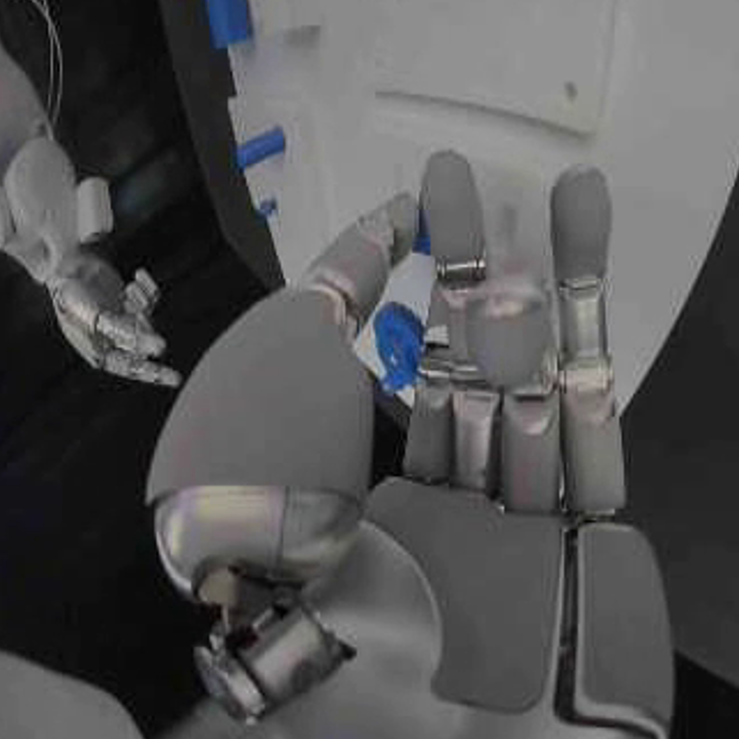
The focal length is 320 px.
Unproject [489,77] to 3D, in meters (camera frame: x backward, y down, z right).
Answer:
(-0.089, -0.086, 0.044)

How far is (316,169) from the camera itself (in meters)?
0.20

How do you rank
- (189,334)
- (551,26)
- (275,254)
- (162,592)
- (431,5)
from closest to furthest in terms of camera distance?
(551,26), (431,5), (275,254), (162,592), (189,334)

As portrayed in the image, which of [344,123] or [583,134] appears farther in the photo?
[344,123]

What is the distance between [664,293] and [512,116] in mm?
85

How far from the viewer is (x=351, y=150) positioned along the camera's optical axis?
171mm

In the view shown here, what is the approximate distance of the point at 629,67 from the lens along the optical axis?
0.06 metres

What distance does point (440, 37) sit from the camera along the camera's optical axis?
9.2cm

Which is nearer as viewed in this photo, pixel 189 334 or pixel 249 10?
pixel 249 10

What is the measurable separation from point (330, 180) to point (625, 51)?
0.612 feet

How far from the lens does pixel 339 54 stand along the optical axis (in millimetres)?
135

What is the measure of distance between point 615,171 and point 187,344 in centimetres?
118.2

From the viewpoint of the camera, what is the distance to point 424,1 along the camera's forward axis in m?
0.09

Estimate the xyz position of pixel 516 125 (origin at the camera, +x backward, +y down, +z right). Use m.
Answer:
(-0.097, -0.075, 0.057)

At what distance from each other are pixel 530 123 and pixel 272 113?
0.631 ft

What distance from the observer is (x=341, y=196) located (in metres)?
0.20

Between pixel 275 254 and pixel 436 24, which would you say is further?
pixel 275 254

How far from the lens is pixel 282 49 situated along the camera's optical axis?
165mm

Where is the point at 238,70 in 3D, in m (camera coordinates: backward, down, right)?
(-0.222, -0.215, -0.130)

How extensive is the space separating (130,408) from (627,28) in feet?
4.05

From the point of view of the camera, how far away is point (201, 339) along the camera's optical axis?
39.95 inches

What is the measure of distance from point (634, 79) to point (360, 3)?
12.4cm

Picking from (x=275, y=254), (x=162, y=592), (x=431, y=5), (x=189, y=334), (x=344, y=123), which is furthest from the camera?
(x=189, y=334)
